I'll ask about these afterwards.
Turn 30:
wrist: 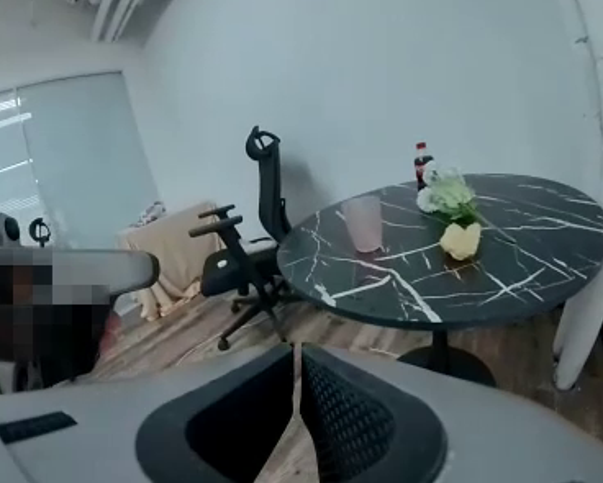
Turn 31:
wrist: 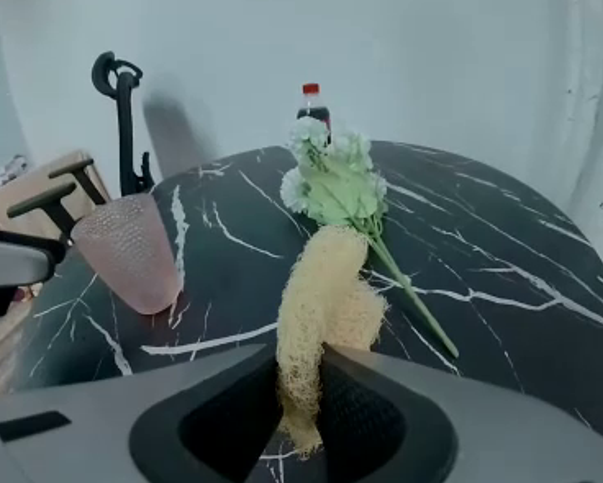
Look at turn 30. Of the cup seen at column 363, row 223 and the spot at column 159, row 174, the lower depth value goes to the cup seen at column 363, row 223.
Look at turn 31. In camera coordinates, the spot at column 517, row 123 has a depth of 0.57 m.
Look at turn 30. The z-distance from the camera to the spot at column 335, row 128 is 1.23 m.
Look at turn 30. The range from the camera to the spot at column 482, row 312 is 0.25 m.
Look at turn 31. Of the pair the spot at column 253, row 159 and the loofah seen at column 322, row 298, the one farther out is the spot at column 253, row 159.
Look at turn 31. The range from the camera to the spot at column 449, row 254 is 0.24 m.
